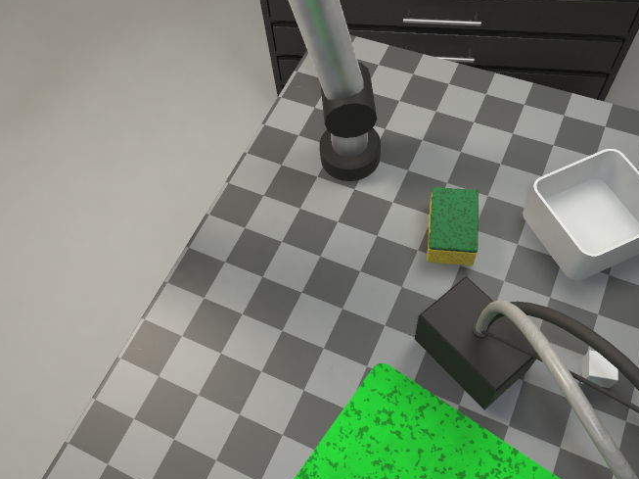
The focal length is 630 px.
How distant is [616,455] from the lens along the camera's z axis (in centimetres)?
43.8

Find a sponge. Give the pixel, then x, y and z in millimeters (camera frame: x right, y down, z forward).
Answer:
(453, 226), at (162, -15, 767)

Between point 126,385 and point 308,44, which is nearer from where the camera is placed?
point 308,44

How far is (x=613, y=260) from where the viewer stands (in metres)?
0.751

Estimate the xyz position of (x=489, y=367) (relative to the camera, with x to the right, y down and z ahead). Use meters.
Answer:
(0.173, 0.131, 0.643)

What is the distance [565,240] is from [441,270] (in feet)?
0.478

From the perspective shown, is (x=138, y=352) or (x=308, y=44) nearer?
(x=308, y=44)

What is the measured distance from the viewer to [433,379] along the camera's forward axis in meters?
0.717

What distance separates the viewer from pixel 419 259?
0.794 meters

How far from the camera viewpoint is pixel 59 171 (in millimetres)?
1760

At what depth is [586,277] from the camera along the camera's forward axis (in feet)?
2.511

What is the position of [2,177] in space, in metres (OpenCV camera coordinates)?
(-0.902, -0.176, 1.764)

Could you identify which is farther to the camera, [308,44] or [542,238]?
[542,238]

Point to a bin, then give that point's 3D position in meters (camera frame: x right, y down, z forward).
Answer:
(596, 214), at (0.350, -0.032, 0.805)

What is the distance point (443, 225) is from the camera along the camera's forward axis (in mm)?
768

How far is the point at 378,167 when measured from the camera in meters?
0.868

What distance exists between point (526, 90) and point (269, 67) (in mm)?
1123

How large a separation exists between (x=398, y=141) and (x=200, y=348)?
0.393 m

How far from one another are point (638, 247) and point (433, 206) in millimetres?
243

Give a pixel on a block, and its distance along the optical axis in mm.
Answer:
[599,369], 681 mm
